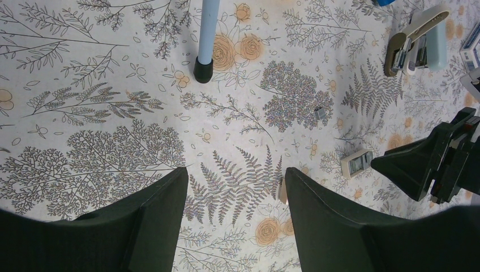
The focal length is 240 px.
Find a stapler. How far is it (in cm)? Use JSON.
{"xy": [427, 20], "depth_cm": 35.5}
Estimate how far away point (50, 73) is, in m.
0.203
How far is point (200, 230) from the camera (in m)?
0.286
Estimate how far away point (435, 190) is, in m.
0.287
